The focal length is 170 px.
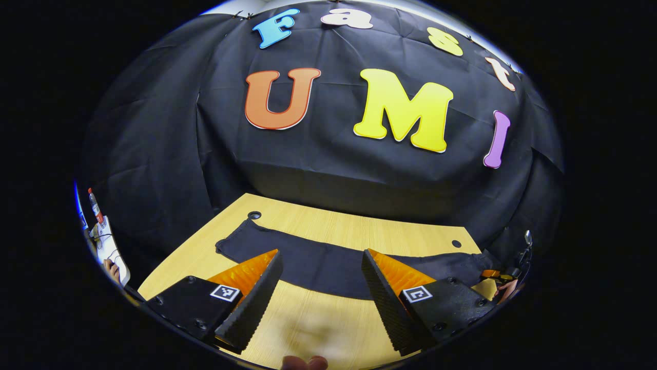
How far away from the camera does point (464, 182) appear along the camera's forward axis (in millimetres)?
530

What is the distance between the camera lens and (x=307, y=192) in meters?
0.666

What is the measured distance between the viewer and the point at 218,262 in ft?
1.153

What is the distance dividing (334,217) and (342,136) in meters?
0.358

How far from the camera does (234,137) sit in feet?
1.956

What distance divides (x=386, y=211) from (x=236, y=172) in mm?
701

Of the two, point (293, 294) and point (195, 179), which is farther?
point (195, 179)

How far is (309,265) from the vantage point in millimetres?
406

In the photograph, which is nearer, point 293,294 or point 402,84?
point 293,294

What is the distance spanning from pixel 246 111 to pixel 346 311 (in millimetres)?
836

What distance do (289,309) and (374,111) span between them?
696 millimetres

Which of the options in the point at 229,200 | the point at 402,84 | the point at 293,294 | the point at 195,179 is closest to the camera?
the point at 293,294

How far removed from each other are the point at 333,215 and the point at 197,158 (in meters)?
0.727

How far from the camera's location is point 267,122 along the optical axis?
1.845 ft

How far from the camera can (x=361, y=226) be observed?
0.614 metres

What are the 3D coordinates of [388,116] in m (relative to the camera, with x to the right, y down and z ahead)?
(0.210, -0.278, 0.493)

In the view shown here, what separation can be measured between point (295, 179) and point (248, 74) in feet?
1.921

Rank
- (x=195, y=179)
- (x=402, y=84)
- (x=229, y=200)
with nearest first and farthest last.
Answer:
(x=402, y=84) → (x=195, y=179) → (x=229, y=200)

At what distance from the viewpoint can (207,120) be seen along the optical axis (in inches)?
21.60

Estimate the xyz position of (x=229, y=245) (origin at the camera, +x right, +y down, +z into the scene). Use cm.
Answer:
(-29.6, 19.7, 40.5)

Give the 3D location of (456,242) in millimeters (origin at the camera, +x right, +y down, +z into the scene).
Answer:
(566, 274, 519)

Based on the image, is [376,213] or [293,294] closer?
[293,294]

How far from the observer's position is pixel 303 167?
0.609 m
